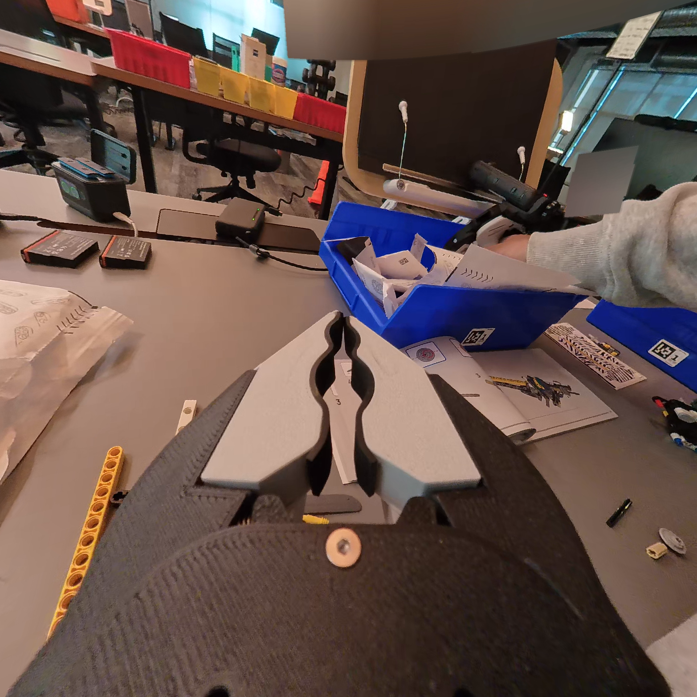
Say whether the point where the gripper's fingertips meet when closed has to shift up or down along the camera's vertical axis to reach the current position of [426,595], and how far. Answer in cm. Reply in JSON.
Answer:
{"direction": "down", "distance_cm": 5.2}

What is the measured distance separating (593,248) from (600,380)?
0.720ft

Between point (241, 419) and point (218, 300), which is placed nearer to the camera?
point (241, 419)

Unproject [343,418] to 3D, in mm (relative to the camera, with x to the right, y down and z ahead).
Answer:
(-5, 61, 253)

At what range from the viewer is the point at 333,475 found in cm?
21.3

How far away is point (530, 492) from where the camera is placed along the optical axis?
63 mm

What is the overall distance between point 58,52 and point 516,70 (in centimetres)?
193.4

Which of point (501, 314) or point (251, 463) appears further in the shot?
point (501, 314)

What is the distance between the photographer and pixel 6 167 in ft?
6.035

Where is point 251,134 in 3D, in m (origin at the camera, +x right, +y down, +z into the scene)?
(-0.484, -1.064, 1.451)

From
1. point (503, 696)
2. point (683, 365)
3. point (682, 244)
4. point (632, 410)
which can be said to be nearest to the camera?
point (503, 696)

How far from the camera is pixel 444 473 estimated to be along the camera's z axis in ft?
0.218

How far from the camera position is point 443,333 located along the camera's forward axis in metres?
0.333

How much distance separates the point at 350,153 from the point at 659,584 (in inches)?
19.87

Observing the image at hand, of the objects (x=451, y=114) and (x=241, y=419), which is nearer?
(x=241, y=419)

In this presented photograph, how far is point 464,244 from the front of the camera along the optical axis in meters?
0.415

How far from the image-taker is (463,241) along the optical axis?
0.410 m

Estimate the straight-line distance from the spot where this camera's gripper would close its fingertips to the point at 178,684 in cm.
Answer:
13.1

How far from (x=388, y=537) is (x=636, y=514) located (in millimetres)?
343

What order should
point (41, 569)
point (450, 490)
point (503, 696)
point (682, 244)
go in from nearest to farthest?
point (503, 696), point (450, 490), point (41, 569), point (682, 244)

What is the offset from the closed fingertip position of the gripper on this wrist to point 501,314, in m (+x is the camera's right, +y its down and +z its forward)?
(0.180, -0.025, 0.192)

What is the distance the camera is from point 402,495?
6.9 centimetres

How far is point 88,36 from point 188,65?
260.3 cm

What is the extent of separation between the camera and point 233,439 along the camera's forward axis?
7.4 centimetres

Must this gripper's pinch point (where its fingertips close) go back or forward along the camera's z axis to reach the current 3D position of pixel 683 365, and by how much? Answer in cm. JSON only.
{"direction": "forward", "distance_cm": 33.0}

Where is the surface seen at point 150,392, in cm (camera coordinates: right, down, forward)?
(-15.1, 3.4, 22.4)

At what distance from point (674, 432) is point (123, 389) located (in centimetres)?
59.7
